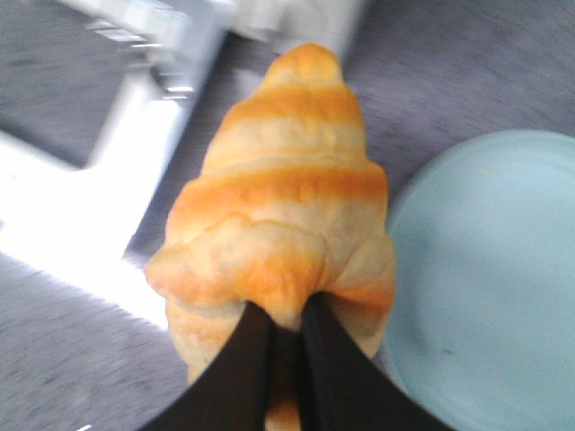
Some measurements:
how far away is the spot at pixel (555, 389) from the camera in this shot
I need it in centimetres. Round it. 28 cm
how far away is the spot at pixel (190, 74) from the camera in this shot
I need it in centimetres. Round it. 25 cm
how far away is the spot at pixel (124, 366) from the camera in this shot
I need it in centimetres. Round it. 27 cm
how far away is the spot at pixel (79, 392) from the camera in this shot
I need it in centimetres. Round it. 27 cm
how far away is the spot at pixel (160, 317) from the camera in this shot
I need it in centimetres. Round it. 27 cm
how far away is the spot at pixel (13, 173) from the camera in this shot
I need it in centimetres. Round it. 24 cm
